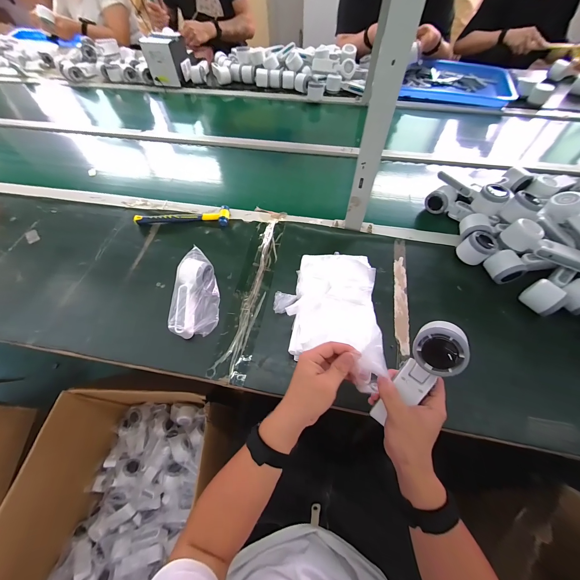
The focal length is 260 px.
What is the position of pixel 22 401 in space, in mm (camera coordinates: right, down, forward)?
(-1124, 471, 1079)

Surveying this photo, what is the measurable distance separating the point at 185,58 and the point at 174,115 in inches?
8.59

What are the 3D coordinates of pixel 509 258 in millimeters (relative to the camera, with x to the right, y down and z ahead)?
(451, -65, 526)

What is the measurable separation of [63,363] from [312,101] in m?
1.590

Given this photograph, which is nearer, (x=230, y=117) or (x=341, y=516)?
(x=341, y=516)

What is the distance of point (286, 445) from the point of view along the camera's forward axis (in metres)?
0.344

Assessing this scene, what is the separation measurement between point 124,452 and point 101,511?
15.9cm

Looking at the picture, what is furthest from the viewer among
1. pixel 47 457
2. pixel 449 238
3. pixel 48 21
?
pixel 48 21

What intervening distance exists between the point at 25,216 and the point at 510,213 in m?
1.235

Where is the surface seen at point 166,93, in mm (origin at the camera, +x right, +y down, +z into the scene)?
(-529, -843, 1101)

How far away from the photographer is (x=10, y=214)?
2.340ft

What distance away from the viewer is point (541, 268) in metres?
0.552

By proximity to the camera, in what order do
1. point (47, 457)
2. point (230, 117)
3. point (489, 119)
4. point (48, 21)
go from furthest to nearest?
point (230, 117) > point (48, 21) > point (489, 119) > point (47, 457)

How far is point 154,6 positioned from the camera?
111.8cm

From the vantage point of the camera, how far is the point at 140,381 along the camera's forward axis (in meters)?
0.862

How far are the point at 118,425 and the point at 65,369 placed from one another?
0.447 meters

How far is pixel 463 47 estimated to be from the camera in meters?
1.204

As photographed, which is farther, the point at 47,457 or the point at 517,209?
the point at 47,457

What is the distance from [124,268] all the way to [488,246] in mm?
819

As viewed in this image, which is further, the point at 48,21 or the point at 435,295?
the point at 48,21

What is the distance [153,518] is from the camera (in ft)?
2.594

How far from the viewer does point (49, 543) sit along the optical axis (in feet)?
2.412

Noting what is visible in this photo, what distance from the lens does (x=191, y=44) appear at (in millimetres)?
1177
